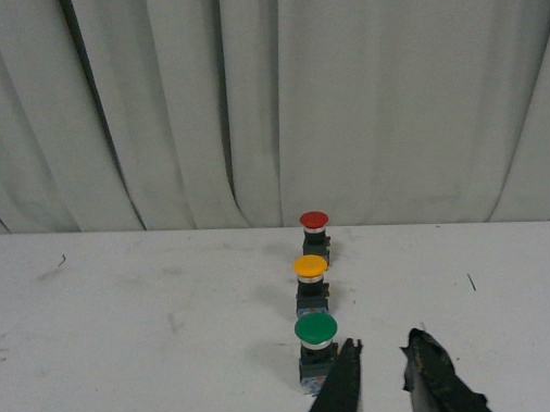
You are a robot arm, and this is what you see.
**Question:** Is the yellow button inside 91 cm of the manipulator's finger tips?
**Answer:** Yep

